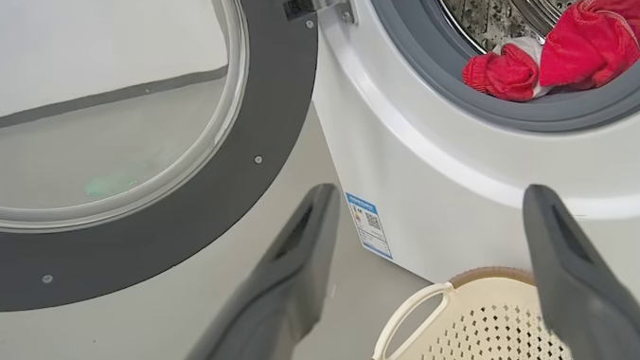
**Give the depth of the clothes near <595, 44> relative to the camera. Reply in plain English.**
The camera is separated from the clothes near <595, 44> by 35.9 cm.

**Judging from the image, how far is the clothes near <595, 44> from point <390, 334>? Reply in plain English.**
The segment joining the clothes near <595, 44> and point <390, 334> has a length of 32.2 cm.

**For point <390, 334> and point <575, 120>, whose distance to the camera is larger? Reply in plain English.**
Looking at point <390, 334> and point <575, 120>, the one further back is point <390, 334>.

